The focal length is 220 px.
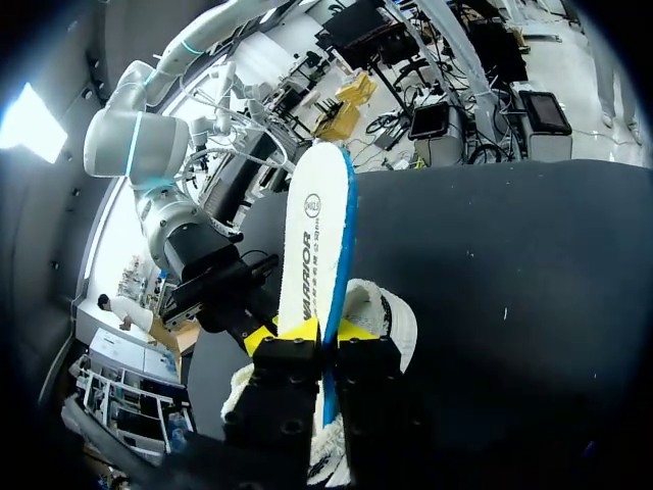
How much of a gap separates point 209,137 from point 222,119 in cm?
15.7

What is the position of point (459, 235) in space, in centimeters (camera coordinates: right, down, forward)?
(11.5, -0.4, 16.5)

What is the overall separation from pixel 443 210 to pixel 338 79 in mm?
4407

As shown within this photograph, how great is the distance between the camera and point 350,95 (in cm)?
217.9

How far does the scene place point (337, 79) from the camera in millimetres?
3399

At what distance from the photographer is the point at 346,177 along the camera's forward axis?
0.088 meters

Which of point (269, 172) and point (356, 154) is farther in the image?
point (269, 172)

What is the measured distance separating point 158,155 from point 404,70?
2.264 metres

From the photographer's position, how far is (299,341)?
0.272ft

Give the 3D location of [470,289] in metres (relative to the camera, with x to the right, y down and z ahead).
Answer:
(0.112, 0.039, 0.140)

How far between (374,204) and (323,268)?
0.178 m

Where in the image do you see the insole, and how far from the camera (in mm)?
(313, 230), 104 mm

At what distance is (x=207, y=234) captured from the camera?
207 millimetres

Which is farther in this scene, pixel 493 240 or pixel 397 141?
pixel 397 141

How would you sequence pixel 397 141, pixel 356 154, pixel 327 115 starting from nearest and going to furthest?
1. pixel 397 141
2. pixel 356 154
3. pixel 327 115

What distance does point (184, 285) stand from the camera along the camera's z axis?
16.0 centimetres

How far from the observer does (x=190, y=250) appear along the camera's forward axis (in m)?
0.181

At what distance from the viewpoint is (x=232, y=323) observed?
14.9cm
